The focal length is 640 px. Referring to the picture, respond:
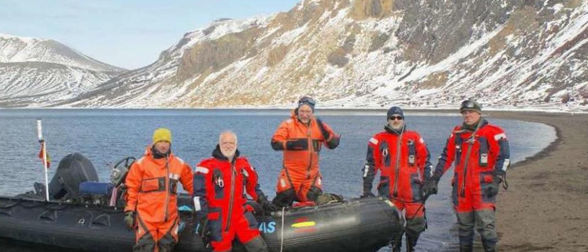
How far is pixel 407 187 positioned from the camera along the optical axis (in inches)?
399

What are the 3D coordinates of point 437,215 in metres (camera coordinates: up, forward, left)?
(-2.02, 14.55, -3.22)

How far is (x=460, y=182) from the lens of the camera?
9.23m

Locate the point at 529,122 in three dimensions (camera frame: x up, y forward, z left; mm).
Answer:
(362, 61685, -22367)

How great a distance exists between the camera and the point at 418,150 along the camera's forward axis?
33.0ft

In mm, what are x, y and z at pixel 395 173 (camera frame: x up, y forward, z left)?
(-746, 10171, -1594)

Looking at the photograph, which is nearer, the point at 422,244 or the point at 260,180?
the point at 422,244

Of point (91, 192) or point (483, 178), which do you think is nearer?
point (483, 178)

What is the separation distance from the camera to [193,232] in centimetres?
1023

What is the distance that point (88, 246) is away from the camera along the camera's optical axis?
11.2 metres

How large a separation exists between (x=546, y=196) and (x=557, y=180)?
3.03m

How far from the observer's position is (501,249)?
34.9 feet

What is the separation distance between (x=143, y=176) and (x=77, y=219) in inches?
104

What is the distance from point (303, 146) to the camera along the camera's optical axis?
1025cm

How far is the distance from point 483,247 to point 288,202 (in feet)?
11.1

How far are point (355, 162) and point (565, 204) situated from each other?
15511mm

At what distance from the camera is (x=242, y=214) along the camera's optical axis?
9.40 m

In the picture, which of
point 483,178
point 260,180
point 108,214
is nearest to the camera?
point 483,178

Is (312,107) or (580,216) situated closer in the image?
(312,107)

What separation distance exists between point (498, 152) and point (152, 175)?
501cm

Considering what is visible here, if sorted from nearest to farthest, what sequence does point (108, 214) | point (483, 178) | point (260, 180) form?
1. point (483, 178)
2. point (108, 214)
3. point (260, 180)

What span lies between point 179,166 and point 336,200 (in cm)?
253

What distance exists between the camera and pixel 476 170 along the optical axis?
29.7 ft
